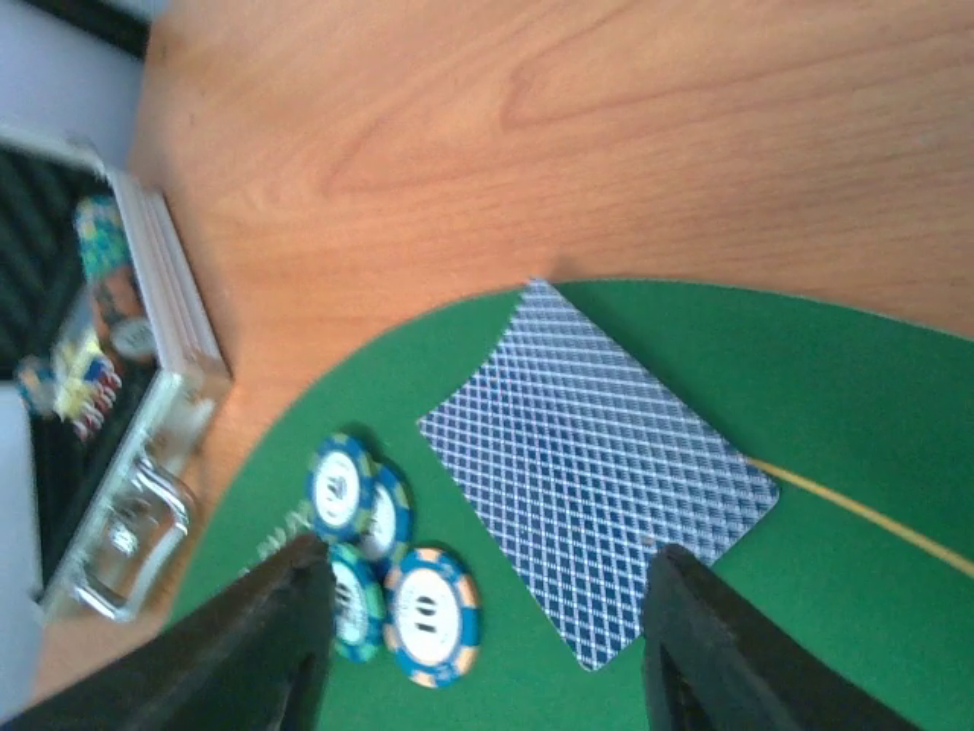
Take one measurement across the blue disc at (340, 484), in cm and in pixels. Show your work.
Actual size ≈ 3.8 cm
Edges: (340, 433), (340, 539)
Size in pixels = 539 - 433 = 106 px
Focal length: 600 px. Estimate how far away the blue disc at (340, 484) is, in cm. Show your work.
Depth = focal length × actual size / size in pixels = 600 × 3.8 / 106 = 21.5 cm
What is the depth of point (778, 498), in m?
0.12
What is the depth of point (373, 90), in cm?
25.7
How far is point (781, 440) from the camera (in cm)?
12.7
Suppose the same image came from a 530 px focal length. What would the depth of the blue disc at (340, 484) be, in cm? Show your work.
Depth = focal length × actual size / size in pixels = 530 × 3.8 / 106 = 19.0 cm
